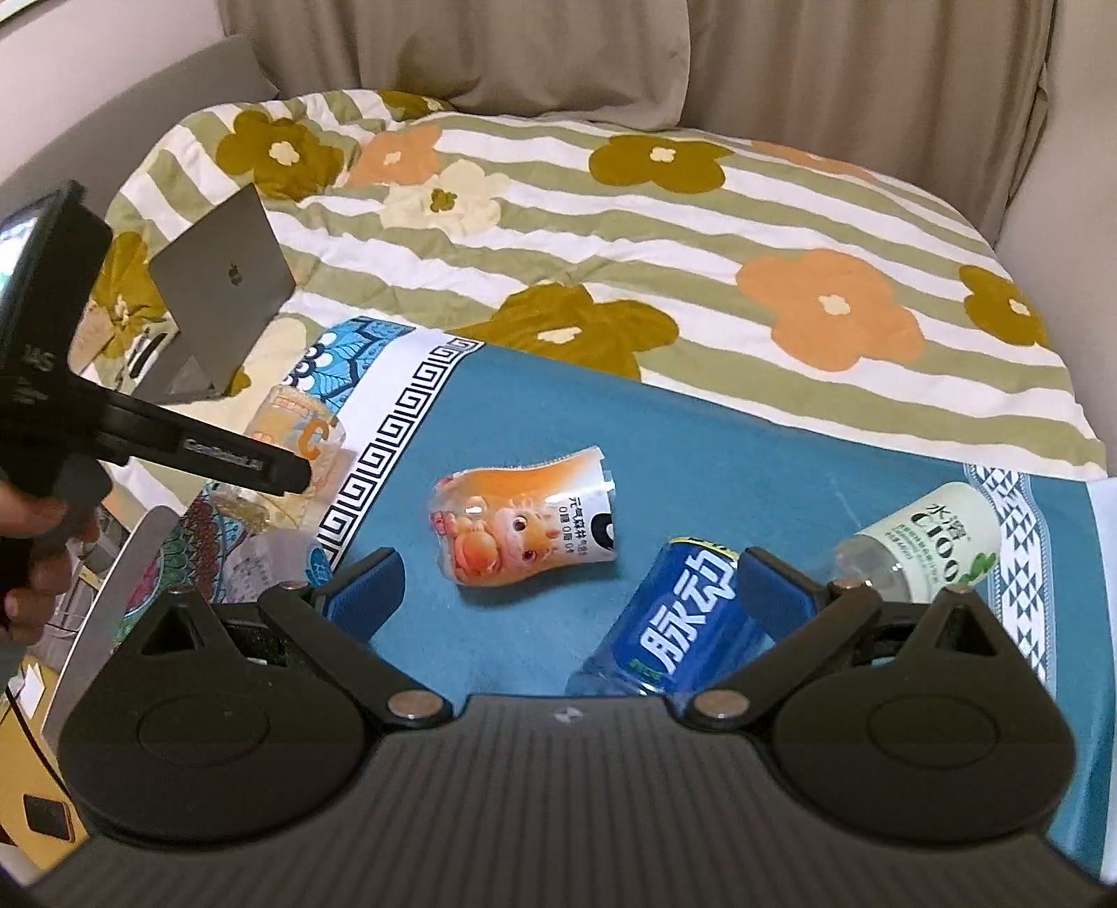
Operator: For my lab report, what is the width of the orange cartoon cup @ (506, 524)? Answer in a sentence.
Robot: That'd be about 5.0 centimeters.
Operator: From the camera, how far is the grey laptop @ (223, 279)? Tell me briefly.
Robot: Roughly 58.7 centimeters from the viewpoint.
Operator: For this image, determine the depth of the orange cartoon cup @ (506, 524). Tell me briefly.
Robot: Maybe 22.6 centimeters.
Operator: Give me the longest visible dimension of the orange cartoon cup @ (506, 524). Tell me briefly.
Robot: Estimated 8.0 centimeters.
